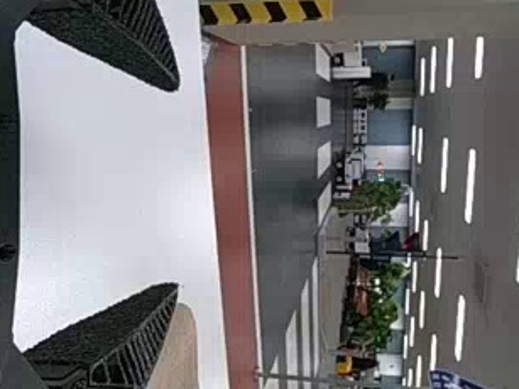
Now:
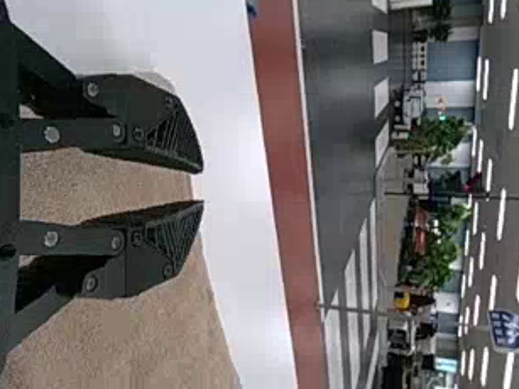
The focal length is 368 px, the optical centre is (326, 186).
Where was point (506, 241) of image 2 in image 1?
[443, 299]
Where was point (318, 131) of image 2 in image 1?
[262, 190]
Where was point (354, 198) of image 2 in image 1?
[296, 258]
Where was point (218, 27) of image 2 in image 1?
[181, 118]
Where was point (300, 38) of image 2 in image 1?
[247, 101]
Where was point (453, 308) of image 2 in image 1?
[396, 370]
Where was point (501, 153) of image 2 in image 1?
[435, 214]
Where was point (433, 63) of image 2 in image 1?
[373, 128]
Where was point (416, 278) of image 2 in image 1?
[358, 339]
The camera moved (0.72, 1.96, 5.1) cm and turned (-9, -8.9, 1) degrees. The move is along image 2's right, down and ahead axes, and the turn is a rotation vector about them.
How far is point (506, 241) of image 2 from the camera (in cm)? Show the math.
Match in image 1: (443, 299)
Lens distortion: small
With the camera's turn undone = (443, 299) rotated by (9, 8.9, -1) degrees = (506, 241)
Parallax in x = 506 − 506 = 0 px, too small to triangulate
Depth by eye ≈ 802.0 cm
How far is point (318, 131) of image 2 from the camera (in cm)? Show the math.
Match in image 1: (262, 190)
Lens distortion: small
With the camera's turn undone = (262, 190) rotated by (9, 8.9, -1) degrees = (319, 133)
Parallax in y = 133 − 131 = 2 px, too small to triangulate
Depth by eye ≈ 354.6 cm
